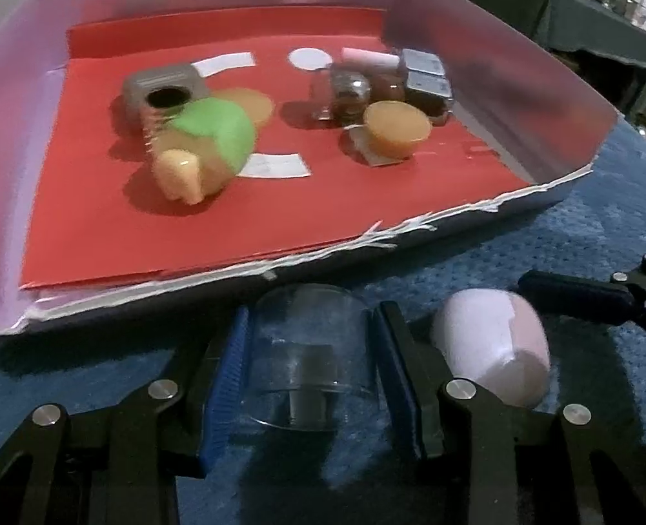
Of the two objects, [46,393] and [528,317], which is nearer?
[46,393]

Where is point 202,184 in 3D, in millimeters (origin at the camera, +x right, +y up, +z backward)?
(-49, 31, -155)

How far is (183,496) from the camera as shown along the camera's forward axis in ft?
0.333

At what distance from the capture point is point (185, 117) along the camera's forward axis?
0.147m

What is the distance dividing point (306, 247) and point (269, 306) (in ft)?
0.177

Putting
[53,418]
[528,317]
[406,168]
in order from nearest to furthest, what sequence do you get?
[53,418], [528,317], [406,168]

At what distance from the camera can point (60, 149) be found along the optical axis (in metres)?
0.172

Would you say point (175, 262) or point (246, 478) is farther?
point (175, 262)

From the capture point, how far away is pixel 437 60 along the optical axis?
0.257 metres

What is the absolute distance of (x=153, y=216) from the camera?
6.23 inches

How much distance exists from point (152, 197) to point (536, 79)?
0.241 metres

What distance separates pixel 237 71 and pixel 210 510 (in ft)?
0.827

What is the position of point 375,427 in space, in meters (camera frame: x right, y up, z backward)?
(0.018, -0.056, -0.126)

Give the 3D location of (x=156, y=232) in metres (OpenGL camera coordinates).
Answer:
(-0.068, 0.011, -0.153)

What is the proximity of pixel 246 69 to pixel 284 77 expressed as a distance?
2.7 cm

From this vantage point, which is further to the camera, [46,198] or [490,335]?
[46,198]

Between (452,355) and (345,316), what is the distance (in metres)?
0.043

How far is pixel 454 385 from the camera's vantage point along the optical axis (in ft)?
0.269

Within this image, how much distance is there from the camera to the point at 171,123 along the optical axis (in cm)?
14.4

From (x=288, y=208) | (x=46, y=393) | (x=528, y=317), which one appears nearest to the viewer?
(x=46, y=393)

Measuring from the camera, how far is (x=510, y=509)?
0.049m

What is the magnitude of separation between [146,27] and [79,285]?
0.201 meters

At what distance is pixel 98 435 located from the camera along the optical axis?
6.6 cm
